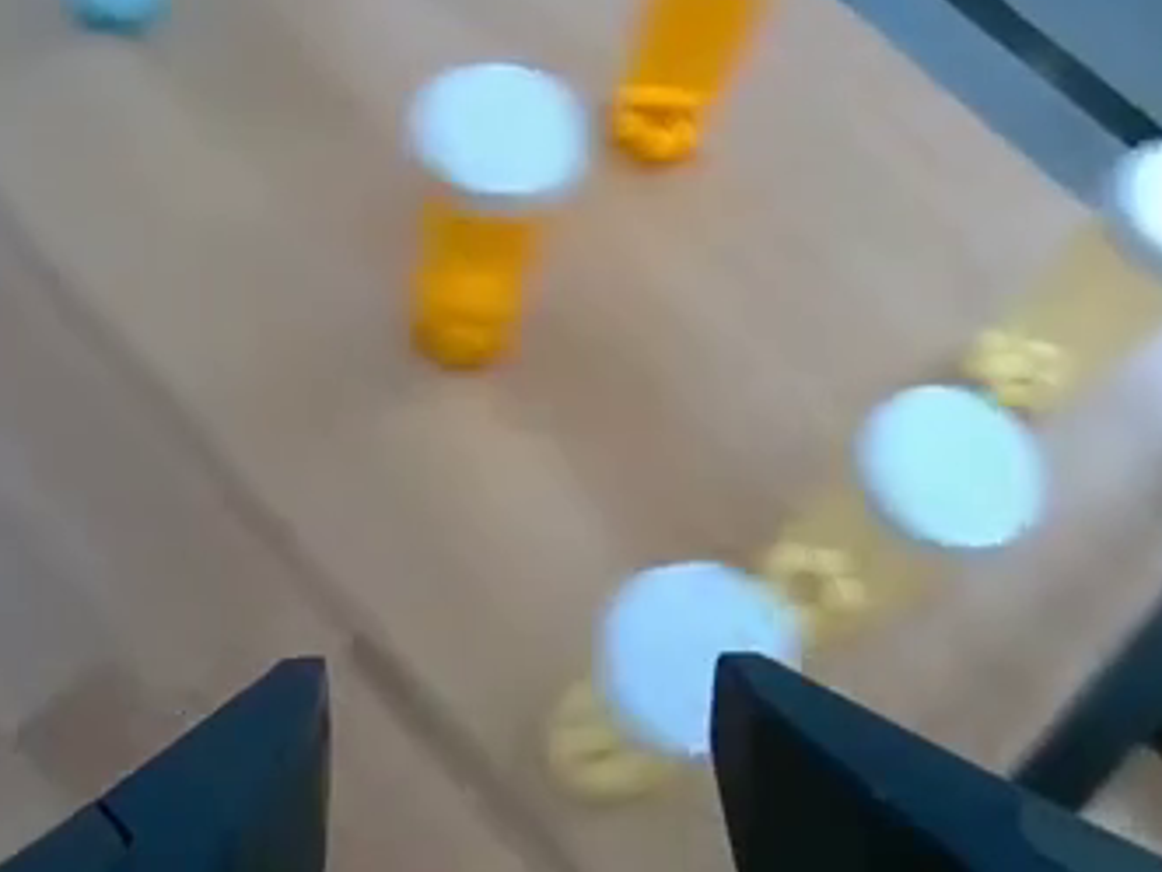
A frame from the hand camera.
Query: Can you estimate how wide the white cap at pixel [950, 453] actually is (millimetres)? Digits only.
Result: 27
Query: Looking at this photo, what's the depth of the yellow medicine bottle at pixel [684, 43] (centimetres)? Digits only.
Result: 23
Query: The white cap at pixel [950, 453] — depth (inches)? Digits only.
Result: 7
